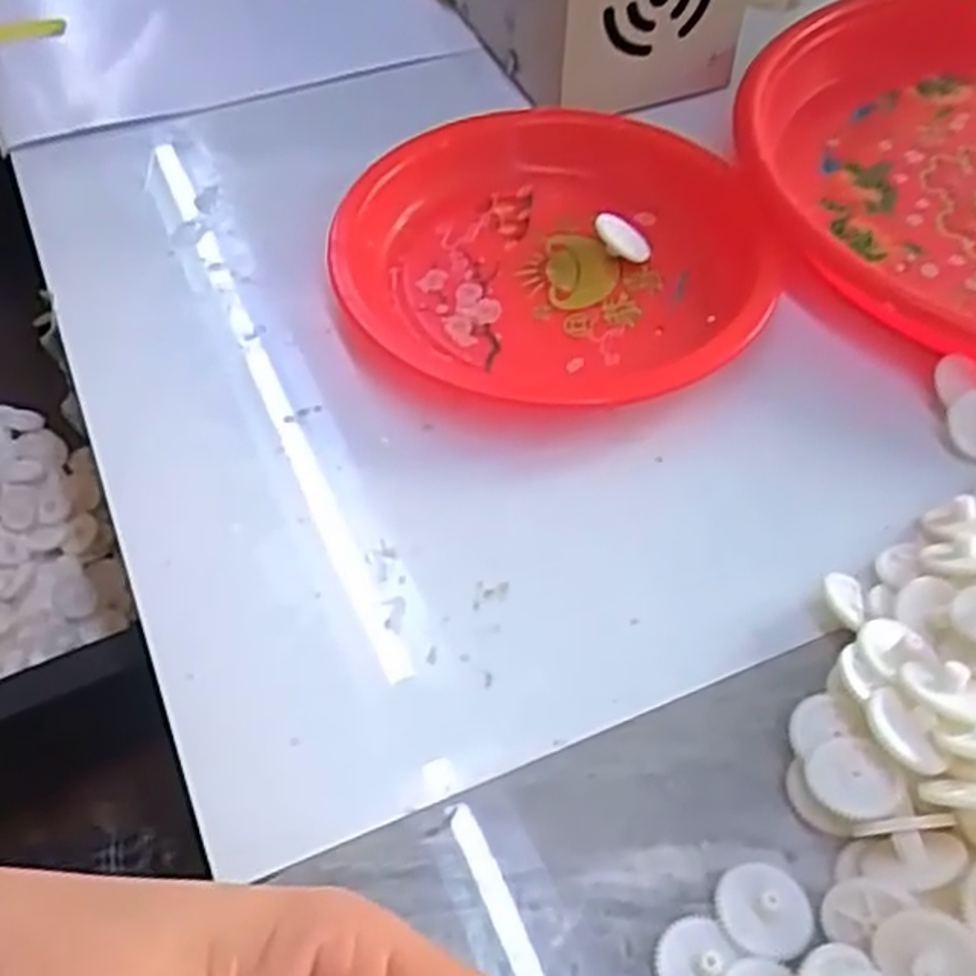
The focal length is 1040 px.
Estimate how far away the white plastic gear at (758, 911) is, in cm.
23.5
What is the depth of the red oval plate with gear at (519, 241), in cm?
36.4
